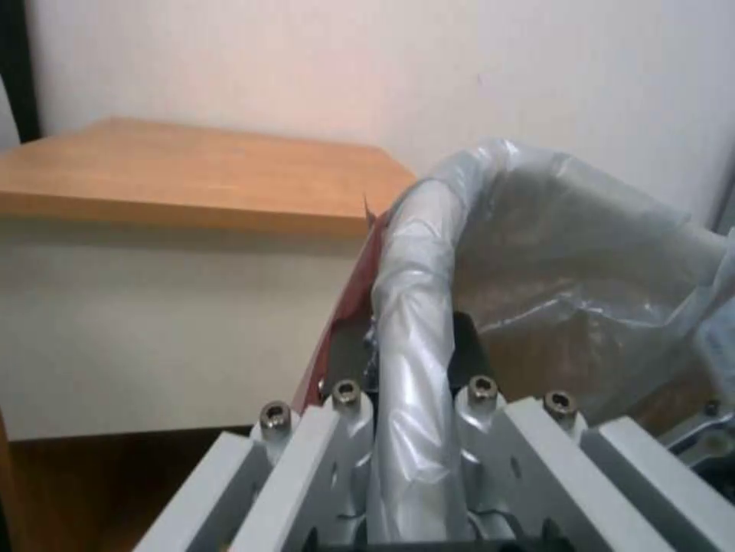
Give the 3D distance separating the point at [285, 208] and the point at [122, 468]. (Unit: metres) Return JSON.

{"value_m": 0.452}

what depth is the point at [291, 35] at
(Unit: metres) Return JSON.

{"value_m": 0.561}

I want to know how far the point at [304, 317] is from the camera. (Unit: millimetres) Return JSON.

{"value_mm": 338}

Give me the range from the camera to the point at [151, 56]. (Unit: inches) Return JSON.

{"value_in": 20.7}

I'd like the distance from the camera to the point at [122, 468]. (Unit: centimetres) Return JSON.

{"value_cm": 53.9}

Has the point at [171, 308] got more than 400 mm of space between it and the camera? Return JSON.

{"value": false}

